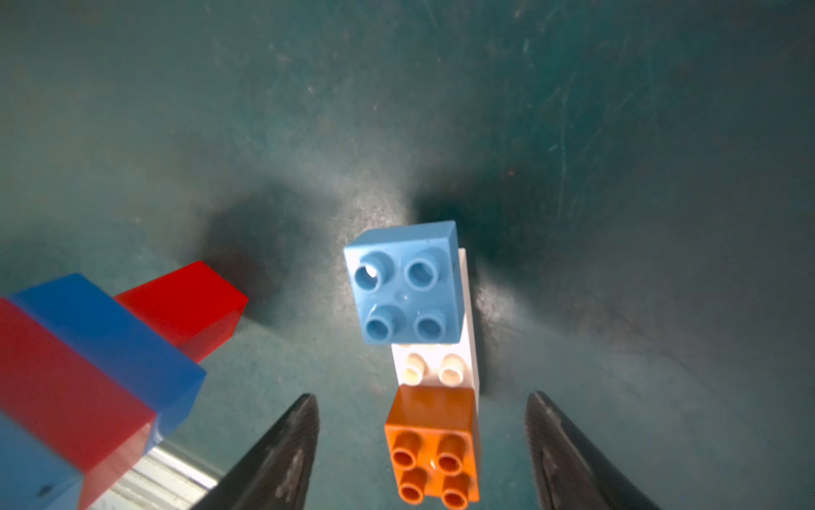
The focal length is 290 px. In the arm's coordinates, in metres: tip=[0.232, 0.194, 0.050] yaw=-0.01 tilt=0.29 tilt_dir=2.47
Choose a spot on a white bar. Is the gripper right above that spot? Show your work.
White bar: pixel (435, 369)
Going straight down, the gripper lands at: (422, 380)
Offset right in the image ≈ 0.005 m
Offset up in the image ≈ 0.004 m
Image right, in the arm's axes = (cos(yaw), sin(yaw)) = (cos(-0.01), sin(-0.01)) = (1.000, -0.010)
Image up, in the arm's axes = (-sin(yaw), cos(yaw)) = (0.010, 1.000)
Move = offset right · image right + offset up · image up = 0.005 · (1.000, -0.010) + 0.004 · (0.010, 1.000) = (0.005, 0.004) m
New position = tip + move = (0.232, 0.194) + (0.005, 0.004) = (0.237, 0.198) m
Length of the move = √(0.005² + 0.004²) = 0.006 m
Lined up (within 0.02 m)? 0.006 < 0.02, so yes
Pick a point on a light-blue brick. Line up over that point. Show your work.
Light-blue brick: pixel (408, 283)
Going straight down, the gripper lands at: (422, 380)
Offset right in the image ≈ -0.001 m
Offset up in the image ≈ 0.044 m
Image right, in the arm's axes = (cos(yaw), sin(yaw)) = (cos(-0.01), sin(-0.01)) = (1.000, -0.010)
Image up, in the arm's axes = (-sin(yaw), cos(yaw)) = (0.010, 1.000)
Move = offset right · image right + offset up · image up = -0.001 · (1.000, -0.010) + 0.044 · (0.010, 1.000) = (-0.001, 0.044) m
New position = tip + move = (0.232, 0.194) + (-0.001, 0.044) = (0.231, 0.238) m
Length of the move = √((-0.001)² + 0.044²) = 0.044 m
Lined up before moving (within 0.02 m)? 0.044 ≥ 0.02, so no
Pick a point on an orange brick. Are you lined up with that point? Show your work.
Orange brick: pixel (434, 445)
Going straight down, the gripper lands at: (422, 380)
Offset right in the image ≈ 0.007 m
Offset up in the image ≈ -0.014 m
Image right, in the arm's axes = (cos(yaw), sin(yaw)) = (cos(-0.01), sin(-0.01)) = (1.000, -0.010)
Image up, in the arm's axes = (-sin(yaw), cos(yaw)) = (0.010, 1.000)
Move = offset right · image right + offset up · image up = 0.007 · (1.000, -0.010) + (-0.014) · (0.010, 1.000) = (0.007, -0.014) m
New position = tip + move = (0.232, 0.194) + (0.007, -0.014) = (0.239, 0.180) m
Length of the move = √(0.007² + (-0.014)²) = 0.016 m
Lined up (within 0.02 m)? 0.016 < 0.02, so yes
